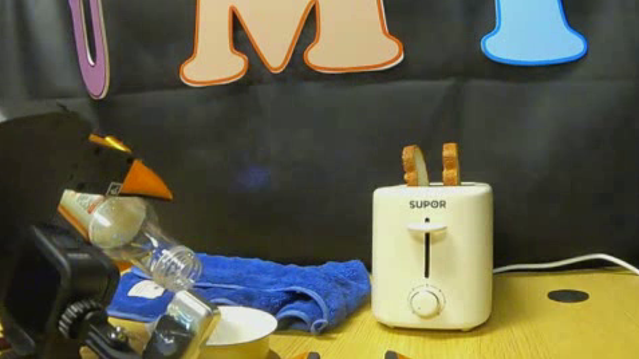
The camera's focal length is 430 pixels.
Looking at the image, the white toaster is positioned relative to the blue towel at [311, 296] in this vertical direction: up.
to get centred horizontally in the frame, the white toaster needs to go left.
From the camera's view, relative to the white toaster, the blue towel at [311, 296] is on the left.
